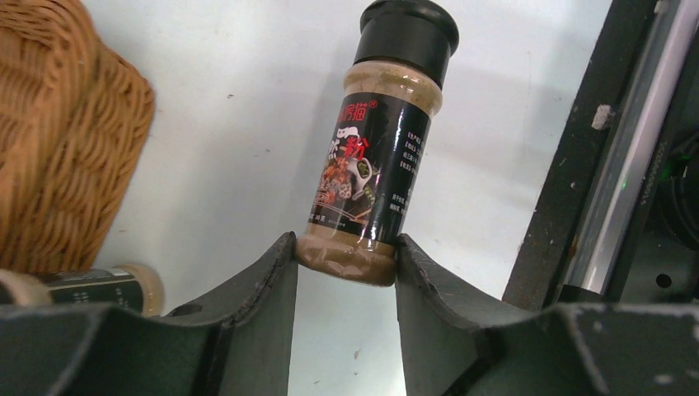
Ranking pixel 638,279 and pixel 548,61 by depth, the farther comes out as pixel 548,61.
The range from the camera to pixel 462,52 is 19.9 centimeters.
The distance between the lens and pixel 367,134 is 12.3 centimeters.
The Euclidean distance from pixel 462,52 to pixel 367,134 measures 11.3 centimeters.
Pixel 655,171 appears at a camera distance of 17.2 centimeters.
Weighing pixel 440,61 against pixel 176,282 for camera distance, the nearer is pixel 440,61.
